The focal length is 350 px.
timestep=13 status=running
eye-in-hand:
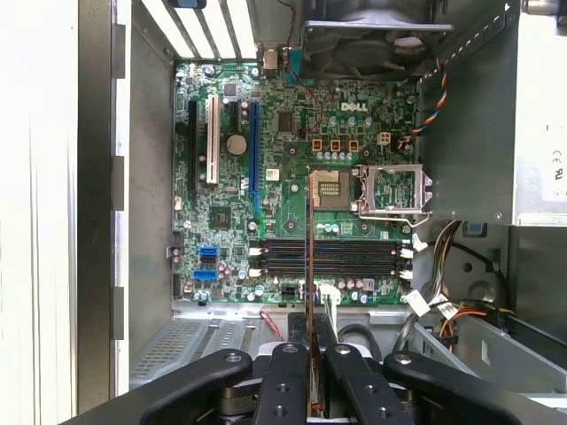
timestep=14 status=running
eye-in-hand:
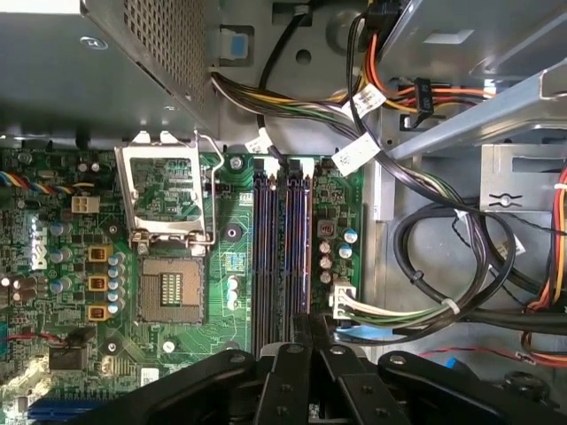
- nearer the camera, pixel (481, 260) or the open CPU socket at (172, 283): pixel (481, 260)
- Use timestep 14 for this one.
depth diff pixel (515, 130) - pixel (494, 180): -4 centimeters
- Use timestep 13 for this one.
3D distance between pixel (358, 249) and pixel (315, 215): 6 centimeters
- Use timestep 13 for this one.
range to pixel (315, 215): 36 centimeters
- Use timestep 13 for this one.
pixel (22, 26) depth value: 36 centimeters
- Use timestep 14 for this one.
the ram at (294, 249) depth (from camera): 21 centimeters
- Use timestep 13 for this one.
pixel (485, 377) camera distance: 30 centimeters
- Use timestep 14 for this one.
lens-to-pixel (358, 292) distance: 22 centimeters
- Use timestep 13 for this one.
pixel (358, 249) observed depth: 35 centimeters
